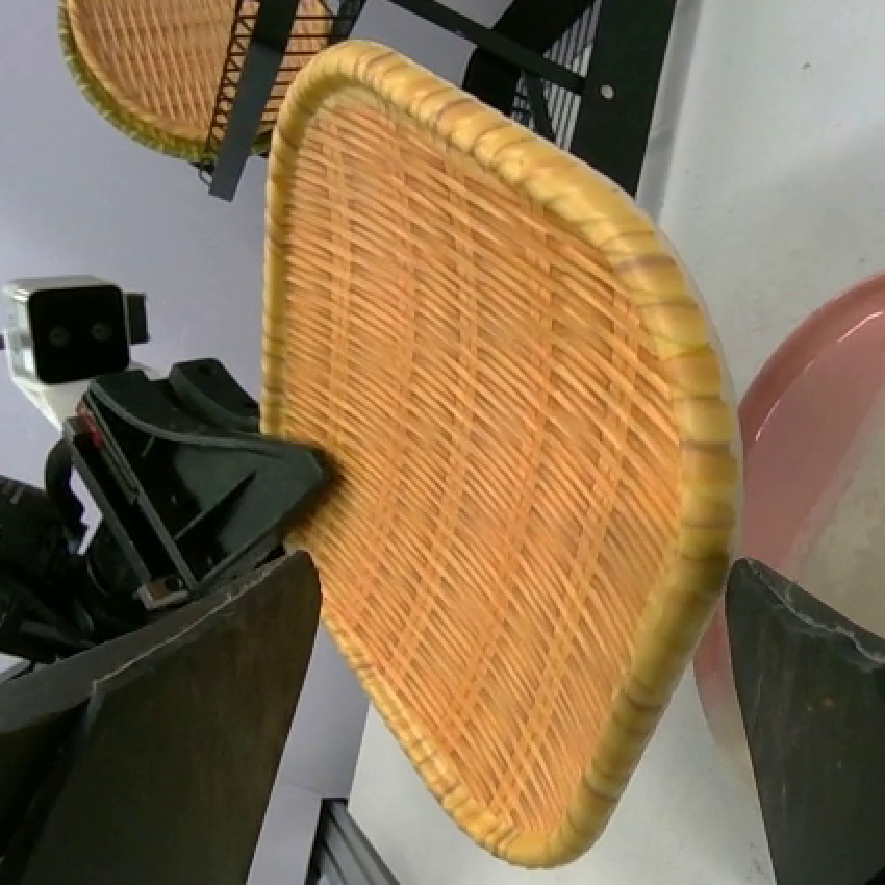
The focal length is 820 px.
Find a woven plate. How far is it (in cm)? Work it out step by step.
Location: (486, 334)
Endpoints: (402, 59), (607, 812)
Size in the image = √((607 - 402)² + (812 - 59)²) = 780 px
Actual size ≈ 18.2 cm
Distance = focal length × actual size / size in the image = 820 × 18.2 / 780 = 19.1 cm
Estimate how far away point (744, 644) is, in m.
0.14
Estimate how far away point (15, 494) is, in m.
0.36
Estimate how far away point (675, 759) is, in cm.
38.0
